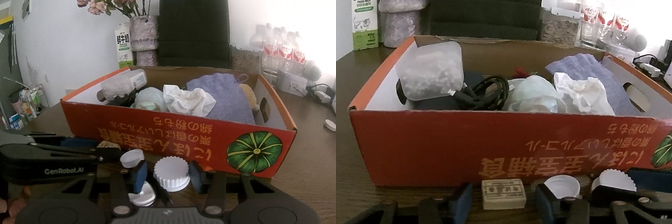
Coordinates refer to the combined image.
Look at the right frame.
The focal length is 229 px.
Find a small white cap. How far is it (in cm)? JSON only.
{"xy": [562, 186], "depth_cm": 17.3}
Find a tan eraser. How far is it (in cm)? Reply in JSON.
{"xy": [503, 193], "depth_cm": 16.2}
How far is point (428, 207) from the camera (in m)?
0.090
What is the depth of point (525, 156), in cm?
16.4
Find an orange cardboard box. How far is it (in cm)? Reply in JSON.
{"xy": [445, 148], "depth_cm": 14.7}
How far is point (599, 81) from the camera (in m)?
0.227
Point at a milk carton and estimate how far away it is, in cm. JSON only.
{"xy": [365, 7], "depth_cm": 43.6}
